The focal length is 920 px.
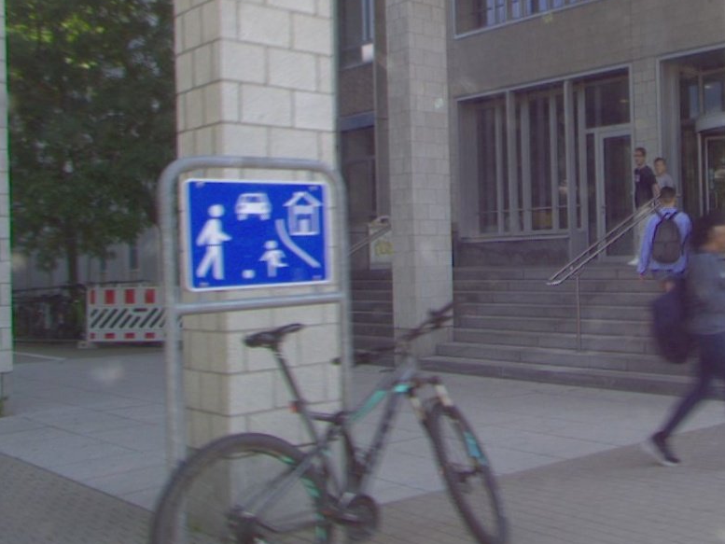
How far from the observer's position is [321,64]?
5.06 meters

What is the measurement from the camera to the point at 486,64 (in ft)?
61.9

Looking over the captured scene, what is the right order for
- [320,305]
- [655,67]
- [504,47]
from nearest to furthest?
[320,305] < [655,67] < [504,47]

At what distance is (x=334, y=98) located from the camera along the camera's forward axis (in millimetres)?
5048

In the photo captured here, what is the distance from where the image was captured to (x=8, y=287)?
9.57 metres

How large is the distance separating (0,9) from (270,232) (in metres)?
6.65

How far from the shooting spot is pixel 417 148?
12.3 metres

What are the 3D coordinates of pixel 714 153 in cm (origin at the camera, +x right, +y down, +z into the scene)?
(638, -208, 1584)

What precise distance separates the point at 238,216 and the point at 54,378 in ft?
31.2

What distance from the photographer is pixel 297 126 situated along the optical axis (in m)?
4.99

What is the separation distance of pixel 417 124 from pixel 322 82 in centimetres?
737

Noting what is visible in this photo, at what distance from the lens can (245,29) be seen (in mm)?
4812

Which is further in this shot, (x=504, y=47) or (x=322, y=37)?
(x=504, y=47)

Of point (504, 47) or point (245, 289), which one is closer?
point (245, 289)

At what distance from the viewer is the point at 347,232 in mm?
4146

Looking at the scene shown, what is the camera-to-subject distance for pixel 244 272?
12.7 ft

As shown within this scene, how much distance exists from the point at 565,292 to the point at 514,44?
7.50 meters

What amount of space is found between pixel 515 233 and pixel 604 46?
13.5 feet

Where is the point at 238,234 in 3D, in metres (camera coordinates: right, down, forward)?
(-0.47, -0.15, 3.85)

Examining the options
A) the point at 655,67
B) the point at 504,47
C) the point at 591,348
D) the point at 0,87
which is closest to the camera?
the point at 0,87

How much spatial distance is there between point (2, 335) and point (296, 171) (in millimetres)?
5601

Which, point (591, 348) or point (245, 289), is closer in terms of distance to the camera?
point (245, 289)

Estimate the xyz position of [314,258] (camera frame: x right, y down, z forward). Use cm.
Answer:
(-19, -6, 404)
